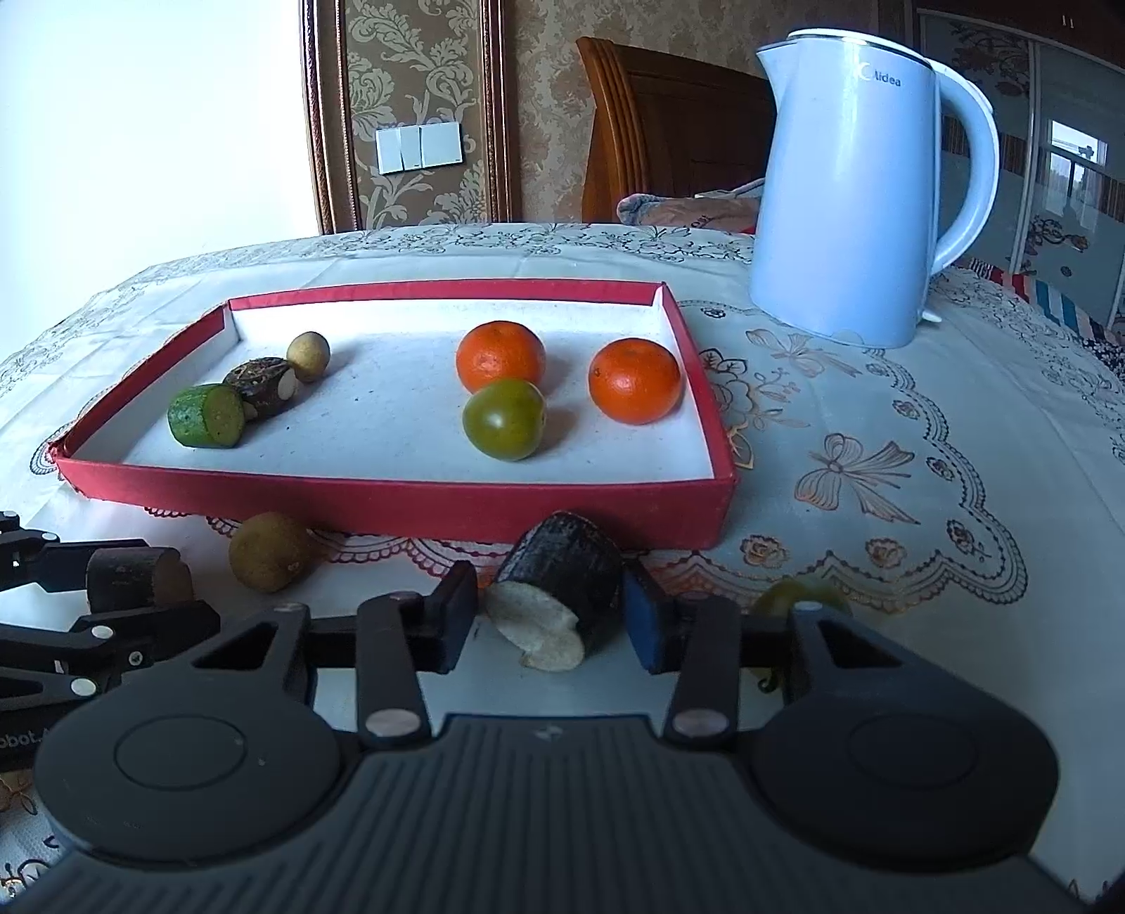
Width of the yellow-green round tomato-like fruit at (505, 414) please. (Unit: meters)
Just about 0.03 m.
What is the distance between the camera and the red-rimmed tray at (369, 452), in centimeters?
Somewhere near 23 cm.
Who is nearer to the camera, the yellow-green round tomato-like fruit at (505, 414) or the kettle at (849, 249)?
The closer one is the yellow-green round tomato-like fruit.
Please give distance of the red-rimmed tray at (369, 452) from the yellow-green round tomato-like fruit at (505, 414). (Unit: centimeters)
Estimated: 7 cm.
